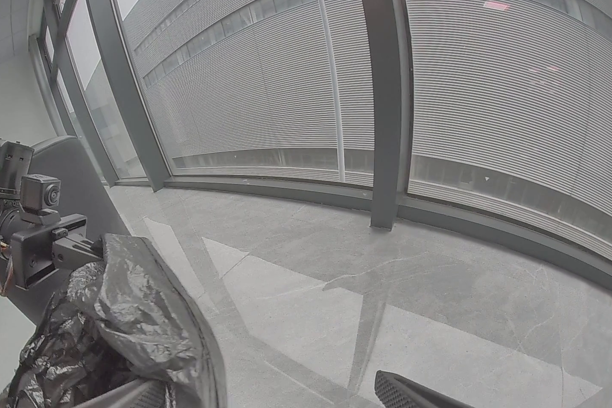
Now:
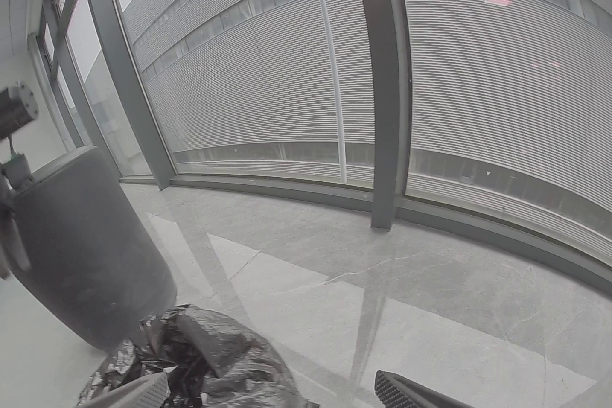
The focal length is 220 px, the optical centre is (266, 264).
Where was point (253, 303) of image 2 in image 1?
[241, 308]
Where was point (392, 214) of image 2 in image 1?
[393, 213]
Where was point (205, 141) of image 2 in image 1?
[200, 142]
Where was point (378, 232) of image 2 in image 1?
[378, 232]
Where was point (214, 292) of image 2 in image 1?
[200, 296]
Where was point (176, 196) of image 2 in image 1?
[169, 197]
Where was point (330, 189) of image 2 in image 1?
[327, 189]
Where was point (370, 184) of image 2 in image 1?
[369, 183]
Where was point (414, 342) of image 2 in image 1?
[420, 352]
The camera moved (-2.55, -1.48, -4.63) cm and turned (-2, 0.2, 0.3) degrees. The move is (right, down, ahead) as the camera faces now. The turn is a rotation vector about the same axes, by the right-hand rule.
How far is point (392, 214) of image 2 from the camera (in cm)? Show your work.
Same point in image 1: (393, 213)
Lens distortion: too large to triangulate
Depth ≈ 57.9 cm
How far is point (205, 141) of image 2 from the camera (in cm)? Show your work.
Same point in image 1: (200, 142)
Lens distortion: too large to triangulate
Depth ≈ 108.2 cm
